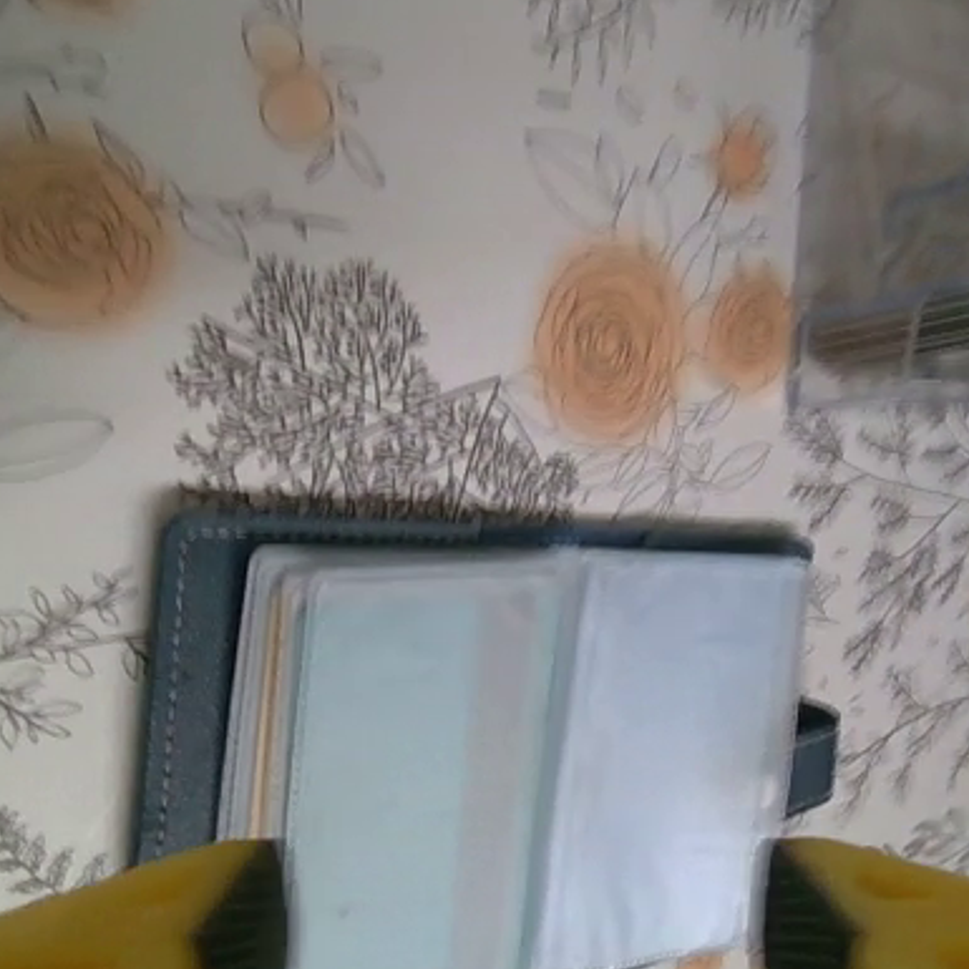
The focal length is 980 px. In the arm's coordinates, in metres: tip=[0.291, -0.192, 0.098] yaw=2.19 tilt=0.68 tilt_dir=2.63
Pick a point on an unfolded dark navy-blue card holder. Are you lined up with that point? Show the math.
Unfolded dark navy-blue card holder: at (474, 751)
Going straight down, the gripper lands at: (227, 670)
Offset right in the image ≈ 0.044 m
Offset up in the image ≈ -0.024 m
Image right, in the arm's axes = (cos(yaw), sin(yaw)) = (cos(2.19), sin(2.19)) = (-0.580, 0.814)
Image up, in the arm's axes = (-sin(yaw), cos(yaw)) = (-0.814, -0.580)
Move = offset right * image right + offset up * image up = 0.044 * (-0.580, 0.814) + (-0.024) * (-0.814, -0.580) = (-0.006, 0.050) m
Goal = tip + move = (0.291, -0.192) + (-0.006, 0.050) = (0.285, -0.142) m
Length of the move = sqrt((-0.006)^2 + 0.050^2) = 0.050 m
Lined up (within 0.02 m)? 0.050 >= 0.02, so no
